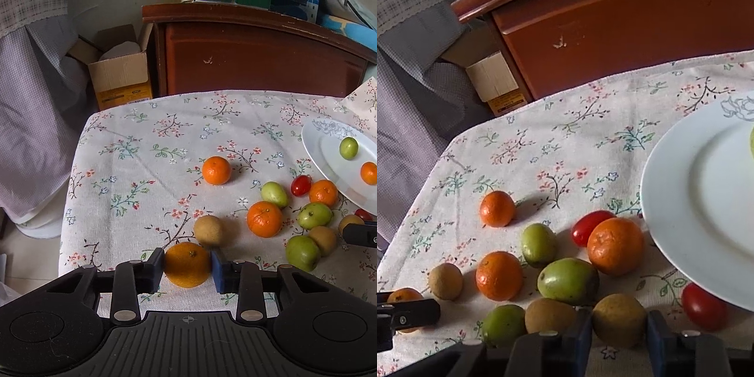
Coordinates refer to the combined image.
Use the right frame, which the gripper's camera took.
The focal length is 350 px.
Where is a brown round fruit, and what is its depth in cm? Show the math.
Position in the image: (619, 320)
Endpoints: (619, 293), (619, 349)
Size in the image = 349 - 293 = 56 px
Physical size ≈ 2.3 cm
Distance from the camera = focal length × physical size / size in the image = 350 × 2.3 / 56 = 14.4 cm
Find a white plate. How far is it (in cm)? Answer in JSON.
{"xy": [716, 240], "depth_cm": 18.8}
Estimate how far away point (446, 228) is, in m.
0.30
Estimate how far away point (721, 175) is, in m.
0.23
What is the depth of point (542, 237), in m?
0.23
